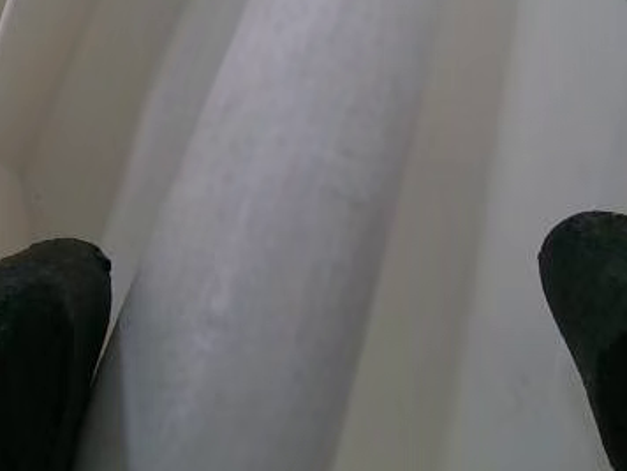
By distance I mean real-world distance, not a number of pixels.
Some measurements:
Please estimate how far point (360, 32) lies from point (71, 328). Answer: The distance is about 5.4 centimetres.
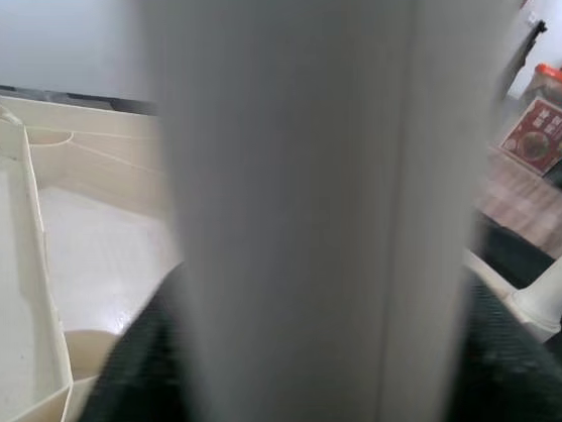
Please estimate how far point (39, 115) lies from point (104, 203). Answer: The distance is about 9.8 centimetres.
